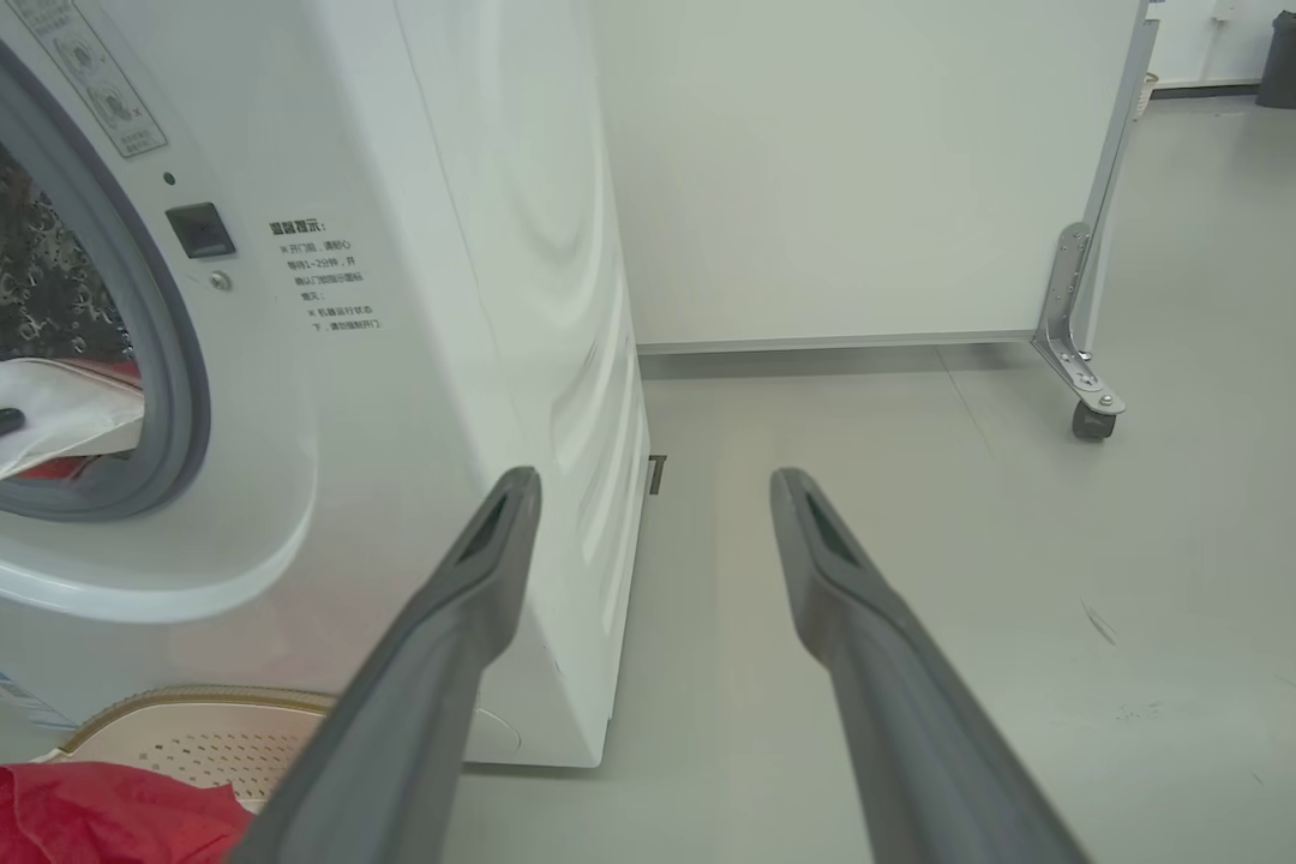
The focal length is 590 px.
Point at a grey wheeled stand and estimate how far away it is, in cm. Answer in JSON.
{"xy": [1098, 409], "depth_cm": 72.8}
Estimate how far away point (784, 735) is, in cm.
52.5
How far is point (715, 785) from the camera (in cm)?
49.8
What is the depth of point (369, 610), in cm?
37.3
